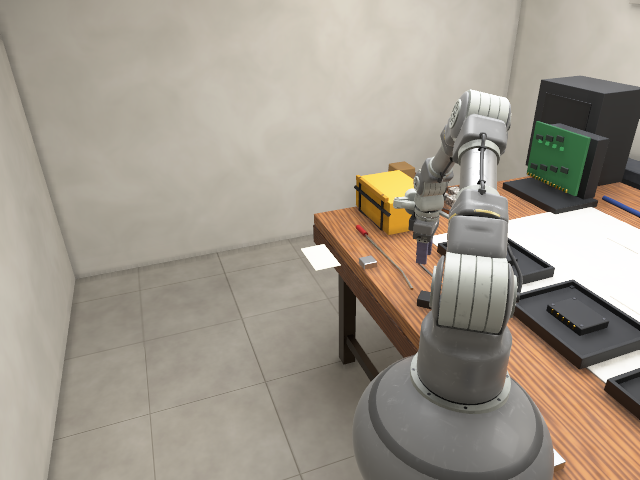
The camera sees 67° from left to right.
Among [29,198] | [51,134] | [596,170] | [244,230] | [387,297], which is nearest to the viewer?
[387,297]

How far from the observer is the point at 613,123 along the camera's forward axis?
2.074 meters

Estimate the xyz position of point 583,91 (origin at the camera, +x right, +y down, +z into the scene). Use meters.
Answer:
(1.123, -0.633, 2.078)

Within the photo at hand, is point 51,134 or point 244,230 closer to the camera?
point 51,134

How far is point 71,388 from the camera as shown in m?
2.189

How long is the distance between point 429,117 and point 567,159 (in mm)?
1526

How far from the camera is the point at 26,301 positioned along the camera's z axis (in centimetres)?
194.5

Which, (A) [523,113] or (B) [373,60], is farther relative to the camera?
(A) [523,113]

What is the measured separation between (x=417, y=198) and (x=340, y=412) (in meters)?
1.136

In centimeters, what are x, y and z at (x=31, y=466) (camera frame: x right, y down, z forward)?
(-97.7, 76.7, 165.1)

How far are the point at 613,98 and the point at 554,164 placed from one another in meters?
0.356

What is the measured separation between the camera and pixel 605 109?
6.639 feet

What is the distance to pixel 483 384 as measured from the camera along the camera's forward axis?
2.447 feet

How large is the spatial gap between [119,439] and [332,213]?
48.87 inches

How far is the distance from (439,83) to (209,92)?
5.046ft

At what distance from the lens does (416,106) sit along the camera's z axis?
3308 mm

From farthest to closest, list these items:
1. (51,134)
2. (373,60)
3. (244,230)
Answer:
(244,230), (373,60), (51,134)

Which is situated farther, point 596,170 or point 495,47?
point 495,47

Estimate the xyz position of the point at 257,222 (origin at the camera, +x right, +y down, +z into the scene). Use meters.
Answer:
(-0.419, -0.117, 3.271)

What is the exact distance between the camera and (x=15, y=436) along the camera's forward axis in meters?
1.561

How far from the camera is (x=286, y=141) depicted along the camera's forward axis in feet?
10.146

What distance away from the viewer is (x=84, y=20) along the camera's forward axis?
2.441 metres

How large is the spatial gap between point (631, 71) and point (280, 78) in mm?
1929
